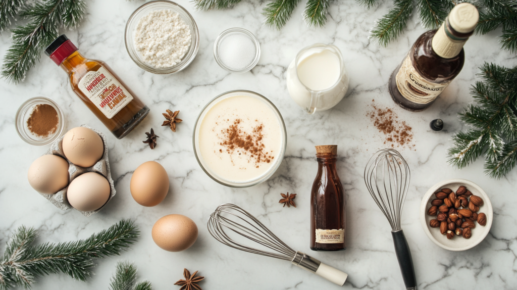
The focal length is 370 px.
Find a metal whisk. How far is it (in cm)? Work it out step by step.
Position in the image: (260, 235)
Endpoints: (210, 215), (345, 280)
Size in the image = √((345 − 210)² + (280 − 215)²) = 150 px
Physical size ≈ 21.7 cm
Depth = focal length × physical size ÷ size in the image = 370 × 21.7 ÷ 150 = 53.5 cm
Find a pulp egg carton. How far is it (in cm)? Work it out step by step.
Position in the image: (79, 171)
Endpoints: (63, 209), (100, 132)
Size in the image = √((100 − 63)² + (209 − 132)²) = 85 px
Physical size ≈ 11.9 cm
Depth = focal length × physical size ÷ size in the image = 370 × 11.9 ÷ 85 = 51.8 cm
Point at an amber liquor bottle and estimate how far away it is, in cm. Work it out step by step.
Position in the image: (433, 60)
Endpoints: (401, 106), (474, 6)
Size in the image = √((474 − 401)² + (106 − 6)²) = 124 px
Physical size ≈ 13.9 cm
Depth = focal length × physical size ÷ size in the image = 370 × 13.9 ÷ 124 = 41.5 cm
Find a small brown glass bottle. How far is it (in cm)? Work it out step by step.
Position in the image: (327, 204)
Endpoints: (326, 145), (328, 249)
Size in the image = √((328 − 326)² + (249 − 145)²) = 104 px
Physical size ≈ 14.0 cm
Depth = focal length × physical size ÷ size in the image = 370 × 14.0 ÷ 104 = 49.8 cm
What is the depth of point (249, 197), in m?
0.542
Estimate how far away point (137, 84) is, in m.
0.554
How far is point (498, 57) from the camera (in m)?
0.522
